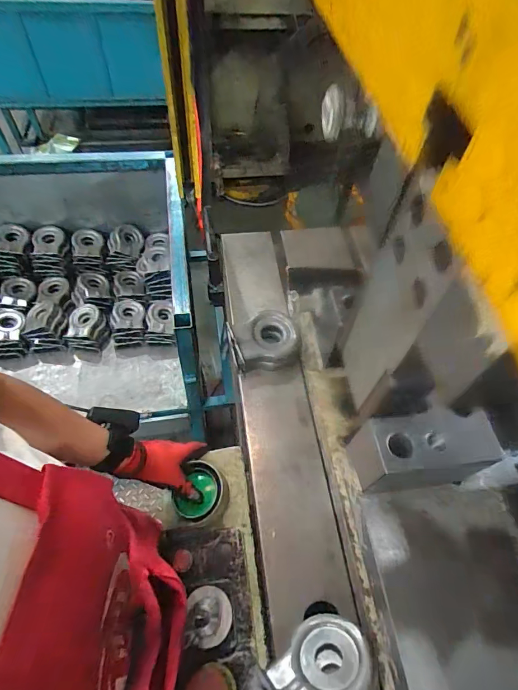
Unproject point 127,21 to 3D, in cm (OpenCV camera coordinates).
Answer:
(-44.8, -110.0, 132.9)

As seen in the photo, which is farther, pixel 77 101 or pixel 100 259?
pixel 77 101

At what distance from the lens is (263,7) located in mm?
1652

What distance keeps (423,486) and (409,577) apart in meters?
0.100

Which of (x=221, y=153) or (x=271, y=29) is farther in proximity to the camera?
(x=221, y=153)

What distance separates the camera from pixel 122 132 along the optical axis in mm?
2299

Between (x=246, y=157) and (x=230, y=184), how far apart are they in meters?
0.180

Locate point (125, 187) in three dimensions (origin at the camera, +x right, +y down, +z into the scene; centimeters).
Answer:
(-38.0, -44.8, 111.6)

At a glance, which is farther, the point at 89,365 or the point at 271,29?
the point at 271,29

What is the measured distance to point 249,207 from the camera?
7.984ft

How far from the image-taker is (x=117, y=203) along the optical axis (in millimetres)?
1154

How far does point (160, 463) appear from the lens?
537mm

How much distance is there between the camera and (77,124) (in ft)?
7.541

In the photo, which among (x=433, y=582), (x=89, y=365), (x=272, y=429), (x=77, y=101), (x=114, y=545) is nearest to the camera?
(x=114, y=545)

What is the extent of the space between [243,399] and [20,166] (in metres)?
0.801

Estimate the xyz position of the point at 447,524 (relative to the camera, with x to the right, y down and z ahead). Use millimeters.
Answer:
(220, 209, 458)

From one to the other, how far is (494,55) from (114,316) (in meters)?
1.103

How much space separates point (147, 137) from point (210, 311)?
4.030 feet

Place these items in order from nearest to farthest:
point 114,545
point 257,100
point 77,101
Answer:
point 114,545, point 77,101, point 257,100

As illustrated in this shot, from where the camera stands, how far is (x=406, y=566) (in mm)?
439

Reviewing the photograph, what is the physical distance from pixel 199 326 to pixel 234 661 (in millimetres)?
1506

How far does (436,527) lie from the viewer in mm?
457

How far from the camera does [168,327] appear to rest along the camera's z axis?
1123mm
